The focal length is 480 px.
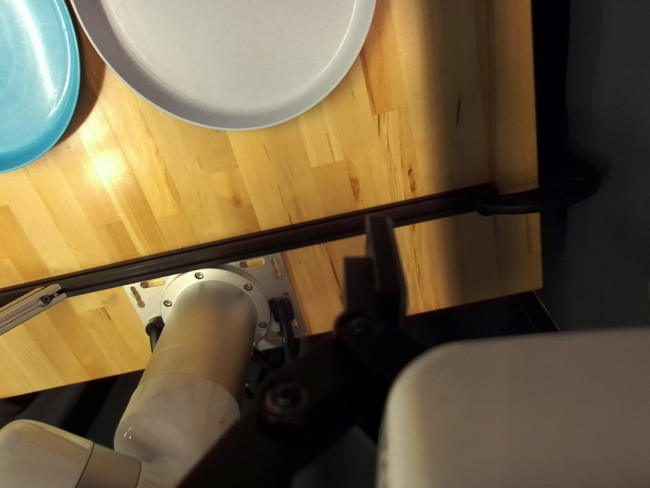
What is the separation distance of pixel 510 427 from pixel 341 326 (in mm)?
44

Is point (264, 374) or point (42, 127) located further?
point (264, 374)

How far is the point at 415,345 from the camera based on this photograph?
97 mm

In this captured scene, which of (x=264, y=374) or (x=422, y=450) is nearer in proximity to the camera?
(x=422, y=450)

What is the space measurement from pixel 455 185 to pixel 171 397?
0.338m

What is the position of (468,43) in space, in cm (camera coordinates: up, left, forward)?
(18.1, -13.0, 42.9)

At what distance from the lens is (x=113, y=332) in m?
0.591

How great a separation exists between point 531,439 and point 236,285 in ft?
1.598

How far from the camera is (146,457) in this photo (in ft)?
1.096

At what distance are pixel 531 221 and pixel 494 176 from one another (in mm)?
71

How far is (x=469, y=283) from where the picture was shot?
0.559 meters

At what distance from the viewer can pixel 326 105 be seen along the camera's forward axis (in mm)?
456

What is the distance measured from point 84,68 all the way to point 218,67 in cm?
12.2

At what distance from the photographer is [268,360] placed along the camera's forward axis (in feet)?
1.955

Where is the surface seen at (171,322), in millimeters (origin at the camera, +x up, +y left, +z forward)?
(-79, 154, 483)

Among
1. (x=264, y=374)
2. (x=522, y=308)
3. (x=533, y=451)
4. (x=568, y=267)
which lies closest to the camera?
(x=533, y=451)

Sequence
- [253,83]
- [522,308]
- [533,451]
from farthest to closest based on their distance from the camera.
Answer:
1. [522,308]
2. [253,83]
3. [533,451]

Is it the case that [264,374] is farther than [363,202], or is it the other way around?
[264,374]

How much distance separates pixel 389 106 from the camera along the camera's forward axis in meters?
0.457

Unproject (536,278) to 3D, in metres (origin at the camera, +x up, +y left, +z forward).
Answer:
(-0.040, -0.248, 0.558)

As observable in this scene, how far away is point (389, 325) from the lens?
0.103 metres

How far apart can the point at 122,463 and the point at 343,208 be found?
307 millimetres

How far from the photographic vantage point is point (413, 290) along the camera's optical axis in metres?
0.563
